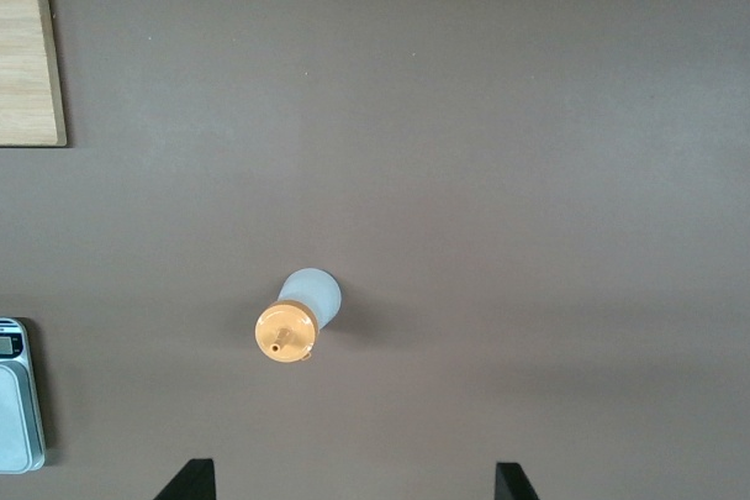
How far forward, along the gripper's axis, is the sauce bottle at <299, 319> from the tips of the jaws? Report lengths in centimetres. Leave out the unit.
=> 25
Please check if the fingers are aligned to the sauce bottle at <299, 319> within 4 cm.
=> No.
